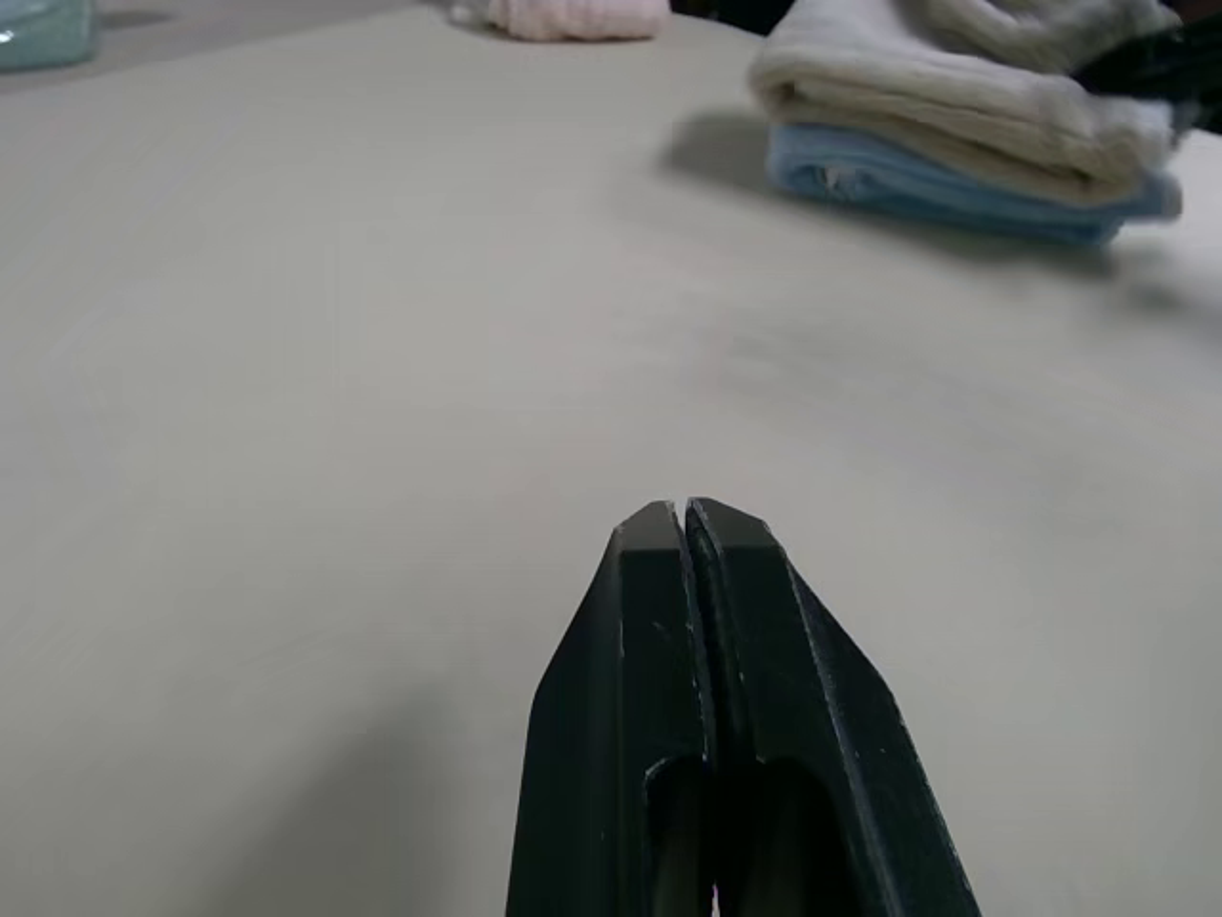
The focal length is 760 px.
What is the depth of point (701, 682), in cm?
6.4
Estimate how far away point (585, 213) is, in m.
0.303
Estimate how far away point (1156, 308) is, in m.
0.290
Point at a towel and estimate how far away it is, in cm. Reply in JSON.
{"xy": [842, 62], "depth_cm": 30.4}
